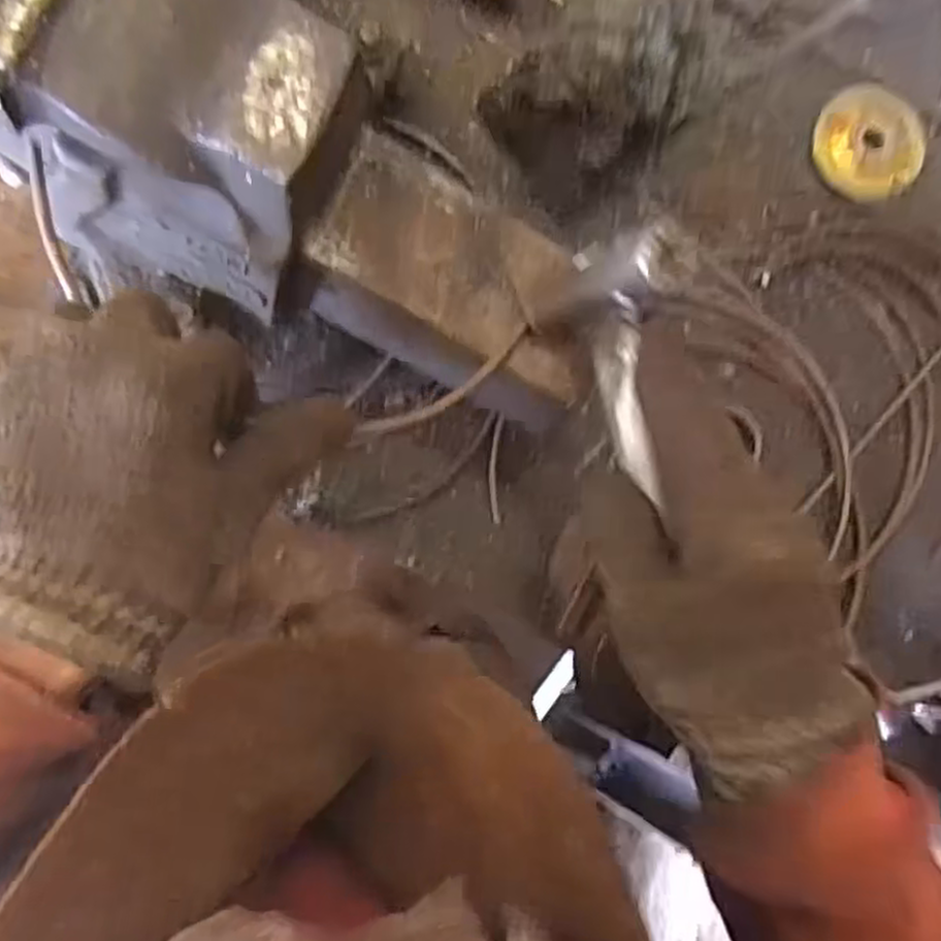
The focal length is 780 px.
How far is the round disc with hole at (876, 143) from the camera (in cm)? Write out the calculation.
Endpoints: (867, 81), (867, 203)
Real size ≈ 8.0 cm
Apparent size = 203 − 81 = 122 px
Depth = focal length × real size ÷ apparent size = 780 × 8.0 ÷ 122 = 51.1 cm
